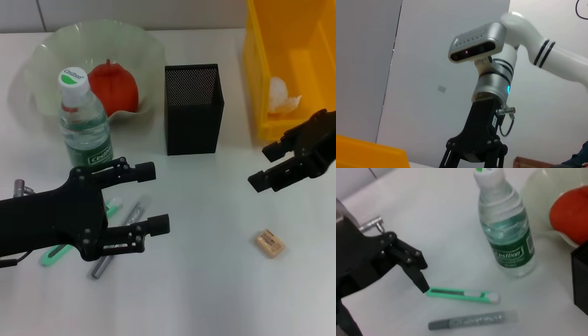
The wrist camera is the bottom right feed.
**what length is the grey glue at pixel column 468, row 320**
Around 13 centimetres, longest side.

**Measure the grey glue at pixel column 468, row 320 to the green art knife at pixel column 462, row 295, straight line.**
Close to 5 centimetres.

